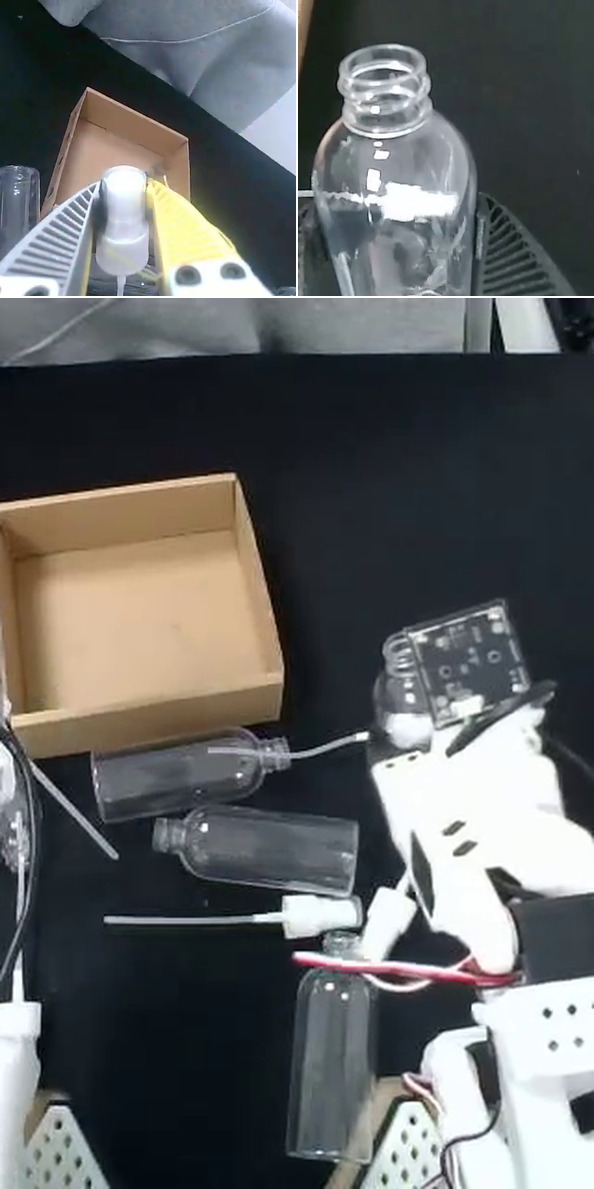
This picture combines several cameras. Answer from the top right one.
<question>Please estimate how far the bottle near (388, 152) lies from pixel (499, 34). [millimetres] Roughly is fine.</question>
<answer>221 mm</answer>
<question>What is the direct line distance between pixel (496, 214) and pixel (535, 37)? [millimetres] Roughly is fine.</question>
<answer>217 mm</answer>
<question>Quick one: depth of the bottle near (388, 152)? [millimetres] Roughly is fine.</question>
<answer>108 mm</answer>
<question>distance from camera to pixel (535, 37)? [millimetres] Roughly is fine.</question>
<answer>313 mm</answer>
<question>Of pixel (499, 34) and pixel (583, 288), which one is farther from the camera?</question>
<answer>Pixel (499, 34)</answer>
<question>What's the z-distance of pixel (496, 214) from the camera? [millimetres] Roughly is fine.</question>
<answer>126 mm</answer>
